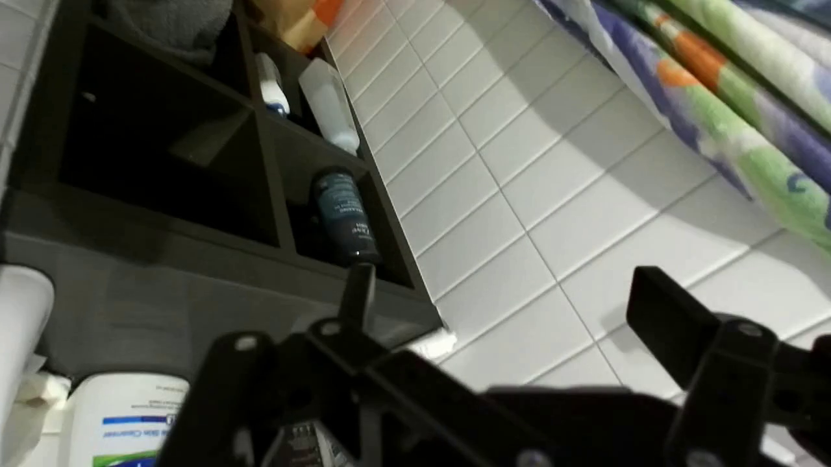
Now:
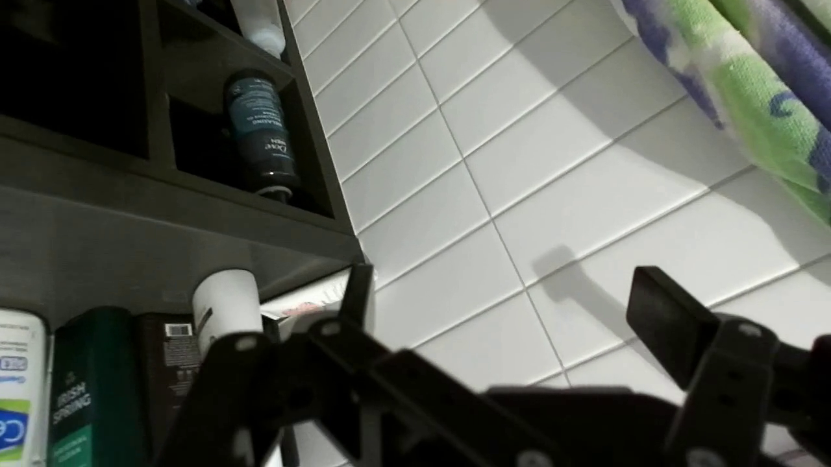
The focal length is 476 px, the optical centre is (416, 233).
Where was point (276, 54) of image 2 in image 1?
[353, 152]
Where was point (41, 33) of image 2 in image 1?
[181, 152]
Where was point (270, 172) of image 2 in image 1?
[357, 252]
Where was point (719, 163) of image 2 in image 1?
[756, 227]
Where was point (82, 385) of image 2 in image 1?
hidden
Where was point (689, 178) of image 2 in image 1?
[732, 239]
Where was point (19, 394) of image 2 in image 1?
hidden
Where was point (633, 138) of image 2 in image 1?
[677, 209]
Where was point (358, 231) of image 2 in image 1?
[435, 299]
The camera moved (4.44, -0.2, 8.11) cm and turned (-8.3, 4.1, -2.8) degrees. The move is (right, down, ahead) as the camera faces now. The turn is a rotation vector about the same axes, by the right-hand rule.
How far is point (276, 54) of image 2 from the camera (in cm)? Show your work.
Same point in image 1: (353, 152)
Lens distortion: small
Without the rotation = (353, 152) rotated by (8.3, -4.1, 2.8) degrees = (321, 73)
Parallax in x = 321 - 276 = 45 px
Pixels from centre = 321 - 416 = -95 px
Depth = (focal length * move right - pixels from centre * move ahead) / parallax = (476 * 4.44 - (-95) * 8.11) / 45 = (2113.44 - (-770.45)) / 45 = 2883.89 / 45 = 64.1 cm
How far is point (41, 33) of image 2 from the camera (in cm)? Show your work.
Same point in image 1: (181, 152)
Lens distortion: small
Without the rotation = (181, 152) rotated by (8.3, -4.1, 2.8) degrees = (133, 60)
Parallax in x = 133 - 41 = 92 px
Pixels from centre = 133 - 416 = -283 px
Depth = (focal length * move right - pixels from centre * move ahead) / parallax = (476 * 4.44 - (-283) * 8.11) / 92 = (2113.44 - (-2295.13)) / 92 = 4408.57 / 92 = 47.9 cm
